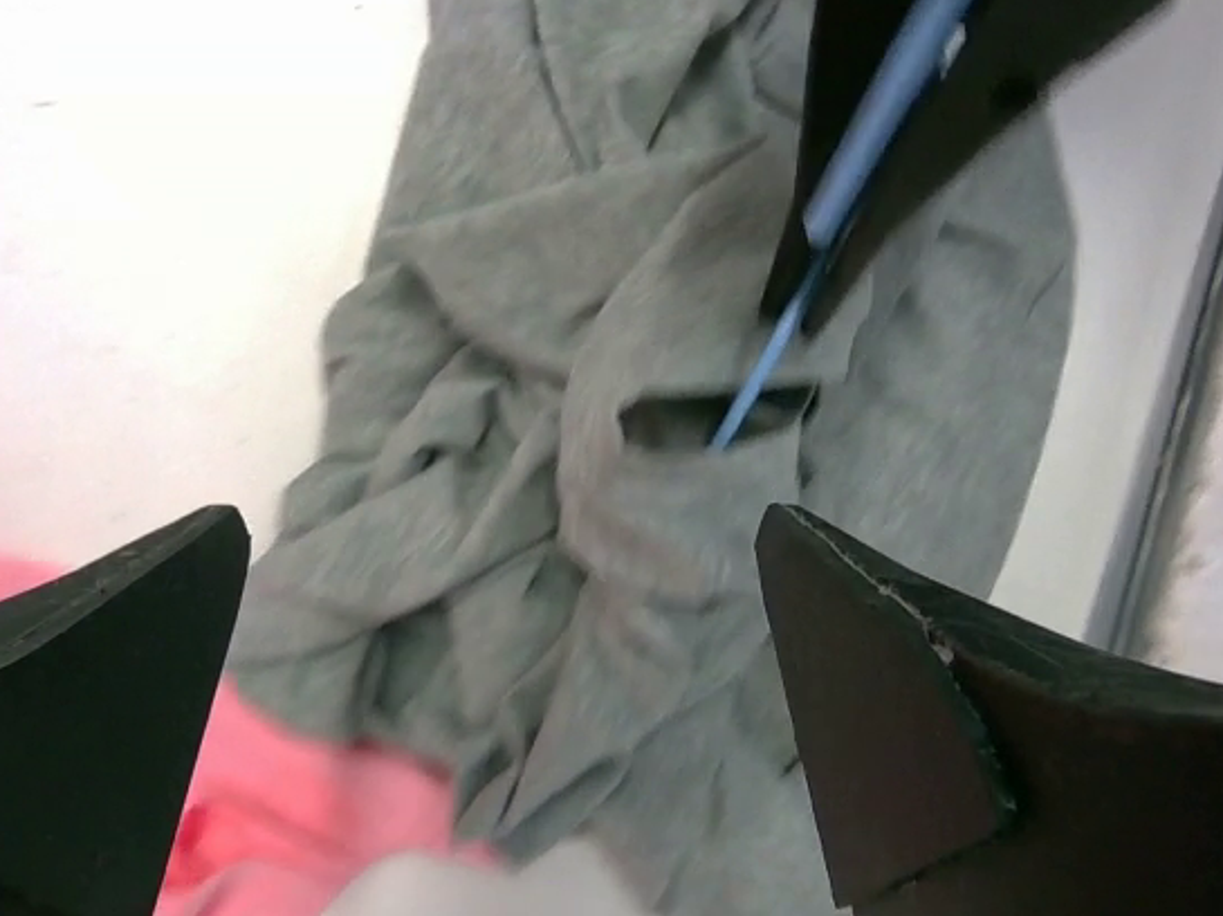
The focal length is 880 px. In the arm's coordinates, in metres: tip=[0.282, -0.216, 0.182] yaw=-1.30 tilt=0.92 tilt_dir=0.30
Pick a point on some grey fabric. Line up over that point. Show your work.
Grey fabric: at (508, 587)
Going straight down, the gripper lands at: (533, 495)
Gap right in the image ~ -0.007 m
Gap up in the image ~ -0.027 m
Image right, in the arm's axes = (cos(yaw), sin(yaw)) = (cos(-1.30), sin(-1.30)) = (0.267, -0.964)
Image up, in the arm's axes = (-sin(yaw), cos(yaw)) = (0.964, 0.267)
Move = gap right * image right + gap up * image up = -0.007 * (0.267, -0.964) + (-0.027) * (0.964, 0.267) = (-0.028, 0.000) m
Goal = tip + move = (0.282, -0.216) + (-0.028, 0.000) = (0.254, -0.216) m
Distance to move = sqrt((-0.028)**2 + 0.000**2) = 0.028 m
Already lined up (within 0.02 m)? 0.028 >= 0.02, so no
